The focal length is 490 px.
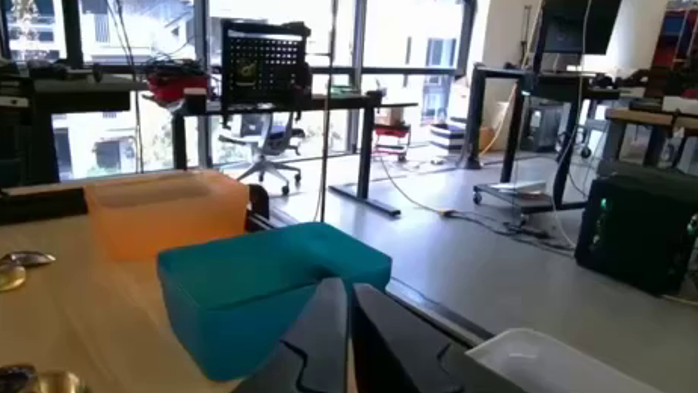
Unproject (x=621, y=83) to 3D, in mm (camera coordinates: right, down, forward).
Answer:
(1702, -702, 3223)

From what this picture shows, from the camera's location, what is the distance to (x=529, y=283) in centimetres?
253.0

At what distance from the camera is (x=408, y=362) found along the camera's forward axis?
6.9cm

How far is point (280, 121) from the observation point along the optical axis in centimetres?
359.6

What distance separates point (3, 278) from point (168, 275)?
0.225 m

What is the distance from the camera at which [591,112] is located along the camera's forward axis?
3569 millimetres

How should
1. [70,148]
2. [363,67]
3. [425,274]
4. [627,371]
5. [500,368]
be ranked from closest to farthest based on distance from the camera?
[500,368] → [627,371] → [425,274] → [70,148] → [363,67]

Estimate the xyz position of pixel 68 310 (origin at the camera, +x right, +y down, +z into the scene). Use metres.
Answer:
(-0.264, 0.107, 0.436)

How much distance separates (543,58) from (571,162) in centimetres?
81.7

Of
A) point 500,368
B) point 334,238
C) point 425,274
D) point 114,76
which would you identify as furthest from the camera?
point 425,274

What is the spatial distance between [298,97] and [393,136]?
2104 millimetres

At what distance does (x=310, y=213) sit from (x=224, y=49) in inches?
51.33

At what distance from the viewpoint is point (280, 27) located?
2.453m

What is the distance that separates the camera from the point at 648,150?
309.9 centimetres

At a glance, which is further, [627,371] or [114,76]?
[627,371]

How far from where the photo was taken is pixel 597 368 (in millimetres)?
314

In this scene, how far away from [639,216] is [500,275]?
740 mm

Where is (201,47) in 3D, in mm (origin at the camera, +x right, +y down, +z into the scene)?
(-1085, -1089, 3561)

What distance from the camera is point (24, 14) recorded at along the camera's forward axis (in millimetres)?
2832

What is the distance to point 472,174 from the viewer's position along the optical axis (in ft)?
14.747

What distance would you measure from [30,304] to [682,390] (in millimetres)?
2079

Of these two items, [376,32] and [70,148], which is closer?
[70,148]

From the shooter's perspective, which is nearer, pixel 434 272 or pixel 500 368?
pixel 500 368
